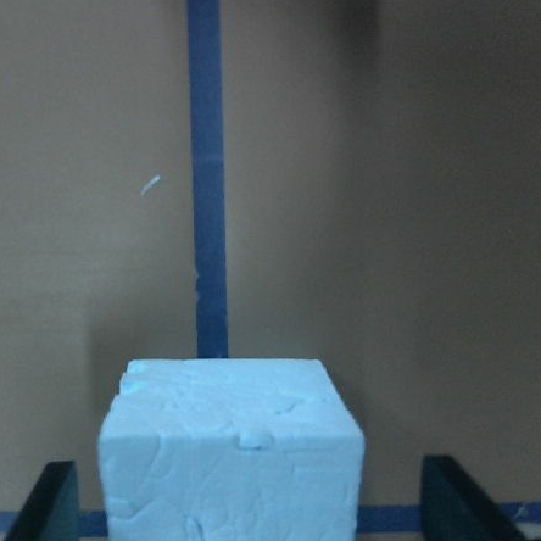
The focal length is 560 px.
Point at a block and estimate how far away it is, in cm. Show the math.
Location: (229, 458)
Edges: (100, 459), (362, 459)
Size in the image = 362 − 100 = 262 px
Actual size ≈ 5.8 cm
Depth = focal length × actual size ÷ size in the image = 560 × 5.8 ÷ 262 = 12.4 cm
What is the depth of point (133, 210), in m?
0.178
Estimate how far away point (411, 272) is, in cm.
17.9
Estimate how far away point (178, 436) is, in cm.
12.5
